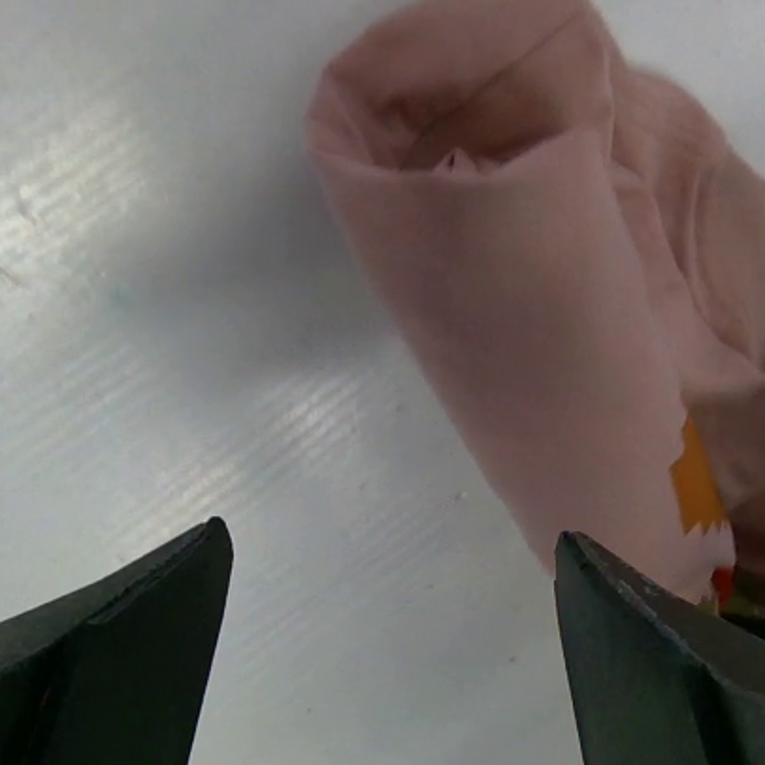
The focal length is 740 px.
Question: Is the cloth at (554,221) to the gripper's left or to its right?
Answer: right

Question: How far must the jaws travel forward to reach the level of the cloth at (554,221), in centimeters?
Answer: 5.6

